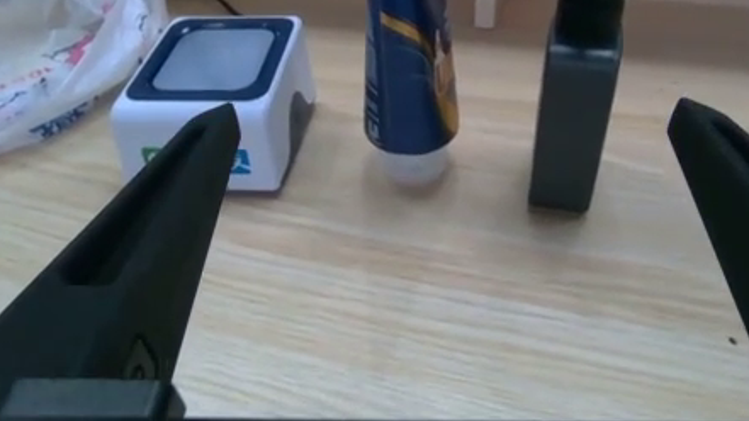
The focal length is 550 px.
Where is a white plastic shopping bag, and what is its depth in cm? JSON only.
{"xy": [21, 9], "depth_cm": 55.2}
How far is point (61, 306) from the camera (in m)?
0.071
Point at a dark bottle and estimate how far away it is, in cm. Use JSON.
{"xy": [583, 56], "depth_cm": 25.4}
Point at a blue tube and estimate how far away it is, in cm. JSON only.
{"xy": [410, 51], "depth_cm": 27.9}
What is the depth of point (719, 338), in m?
0.256
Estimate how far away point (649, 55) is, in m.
0.470
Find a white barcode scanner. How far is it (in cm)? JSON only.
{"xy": [221, 60], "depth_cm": 35.1}
